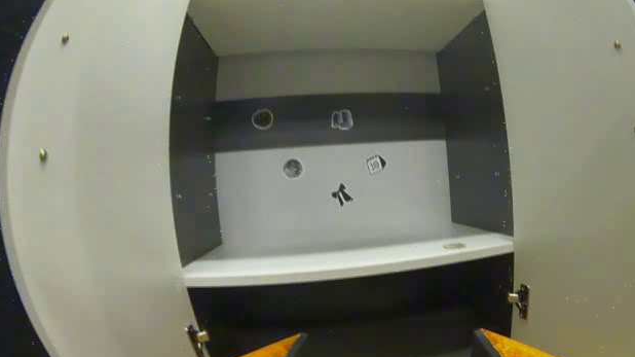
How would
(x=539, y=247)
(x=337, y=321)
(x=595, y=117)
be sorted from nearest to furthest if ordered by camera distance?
(x=595, y=117) < (x=539, y=247) < (x=337, y=321)

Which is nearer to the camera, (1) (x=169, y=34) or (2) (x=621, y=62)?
(2) (x=621, y=62)

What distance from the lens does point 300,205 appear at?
640mm

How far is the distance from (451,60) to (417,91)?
4.22 inches

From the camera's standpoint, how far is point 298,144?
0.640 meters

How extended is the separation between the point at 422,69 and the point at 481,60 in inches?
7.95

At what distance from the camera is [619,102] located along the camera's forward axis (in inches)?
7.78

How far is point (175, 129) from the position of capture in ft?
1.370

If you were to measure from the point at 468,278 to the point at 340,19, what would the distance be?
579 mm

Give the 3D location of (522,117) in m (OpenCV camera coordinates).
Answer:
(0.263, -0.095, 0.363)

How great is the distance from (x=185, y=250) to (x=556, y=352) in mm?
513

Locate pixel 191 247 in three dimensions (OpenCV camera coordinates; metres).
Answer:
(-0.191, 0.110, 0.454)

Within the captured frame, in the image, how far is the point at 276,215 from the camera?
0.638m

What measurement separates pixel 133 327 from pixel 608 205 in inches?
17.99

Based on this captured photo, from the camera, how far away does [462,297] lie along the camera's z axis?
55.4 centimetres

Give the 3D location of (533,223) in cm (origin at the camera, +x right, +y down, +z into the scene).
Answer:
(27.0, 6.4, 34.5)

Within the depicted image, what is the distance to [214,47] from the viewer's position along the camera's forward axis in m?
0.586

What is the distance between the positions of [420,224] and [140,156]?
54.5 cm

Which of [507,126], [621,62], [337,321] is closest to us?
[621,62]

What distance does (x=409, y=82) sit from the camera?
25.63 inches

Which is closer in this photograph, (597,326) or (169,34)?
(597,326)

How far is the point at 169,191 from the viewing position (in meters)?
0.368

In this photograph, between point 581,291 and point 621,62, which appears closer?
point 621,62
